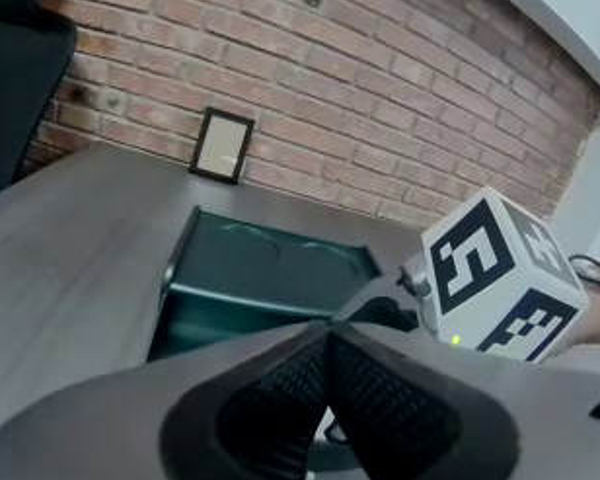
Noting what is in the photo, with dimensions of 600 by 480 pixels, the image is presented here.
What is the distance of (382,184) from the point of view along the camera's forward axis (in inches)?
29.98

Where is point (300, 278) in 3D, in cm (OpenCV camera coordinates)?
(0.1, 4.3, 33.6)

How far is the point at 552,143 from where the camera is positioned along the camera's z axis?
0.750 m

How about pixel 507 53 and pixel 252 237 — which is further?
pixel 507 53

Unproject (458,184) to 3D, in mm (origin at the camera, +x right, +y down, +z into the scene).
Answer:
(469, -150, 788)

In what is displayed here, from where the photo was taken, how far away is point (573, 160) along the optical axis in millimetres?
796

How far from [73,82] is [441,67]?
91.8 centimetres

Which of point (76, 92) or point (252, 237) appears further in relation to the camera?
point (76, 92)

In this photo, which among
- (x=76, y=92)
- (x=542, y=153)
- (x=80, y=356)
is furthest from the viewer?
(x=542, y=153)

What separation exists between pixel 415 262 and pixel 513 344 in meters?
0.078

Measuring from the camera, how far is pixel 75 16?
18.10 inches

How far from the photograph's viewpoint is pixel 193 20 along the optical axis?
0.505 m

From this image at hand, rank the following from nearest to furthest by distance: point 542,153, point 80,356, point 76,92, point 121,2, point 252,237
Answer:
point 80,356 → point 252,237 → point 121,2 → point 76,92 → point 542,153

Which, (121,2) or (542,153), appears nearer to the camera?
(121,2)

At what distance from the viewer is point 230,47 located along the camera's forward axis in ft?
1.792

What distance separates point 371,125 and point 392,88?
10.7cm

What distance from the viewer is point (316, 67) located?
58.6 centimetres

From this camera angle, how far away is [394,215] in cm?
81.8

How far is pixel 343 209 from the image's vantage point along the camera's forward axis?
2.571ft

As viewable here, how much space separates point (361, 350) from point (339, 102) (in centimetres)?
64.8

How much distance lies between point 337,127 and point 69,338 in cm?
64.0

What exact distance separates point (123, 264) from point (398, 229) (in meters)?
0.658

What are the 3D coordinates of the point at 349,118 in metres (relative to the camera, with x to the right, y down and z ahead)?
(0.119, -0.291, 0.657)
